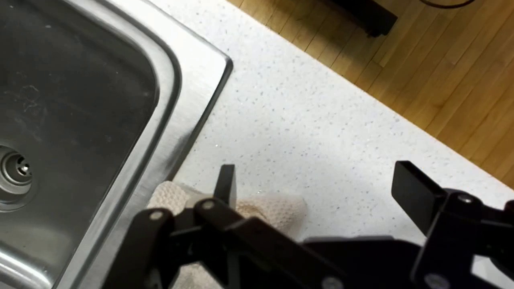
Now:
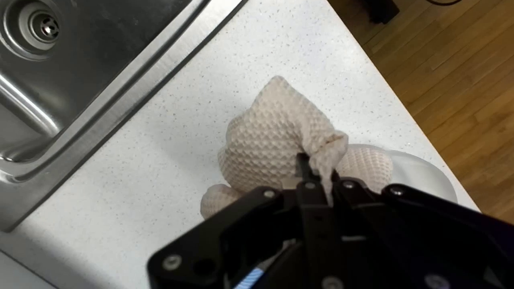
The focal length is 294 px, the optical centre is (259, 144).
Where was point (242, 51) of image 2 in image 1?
[231, 151]
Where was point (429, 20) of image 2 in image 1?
[432, 16]
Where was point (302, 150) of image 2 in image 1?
moved
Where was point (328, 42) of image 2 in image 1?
[335, 110]
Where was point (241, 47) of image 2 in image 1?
[228, 148]
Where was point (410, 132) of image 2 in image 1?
[481, 187]
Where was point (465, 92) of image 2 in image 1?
[500, 77]
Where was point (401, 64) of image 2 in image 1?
[417, 69]
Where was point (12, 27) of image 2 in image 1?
out of view
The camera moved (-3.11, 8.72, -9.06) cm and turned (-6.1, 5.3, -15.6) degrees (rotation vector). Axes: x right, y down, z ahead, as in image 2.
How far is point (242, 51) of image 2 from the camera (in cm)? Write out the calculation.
In image 1: (231, 151)
Lens distortion: small
Corrected for the turn = (231, 151) rotated by (6.1, -5.3, 15.6) degrees = (207, 108)
Parallax in y = 108 - 51 = 57 px
Pixels from centre = 108 - 144 = -36 px
Depth = (focal length * move down - pixels from centre * move ahead) / parallax = (294 * 8.72 - (-36) * (-9.06)) / 57 = (2563.68 - 326.16) / 57 = 2237.52 / 57 = 39.3 cm
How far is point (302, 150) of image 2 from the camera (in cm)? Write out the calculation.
In image 1: it moved, so can't triangulate
Depth: about 16.9 cm
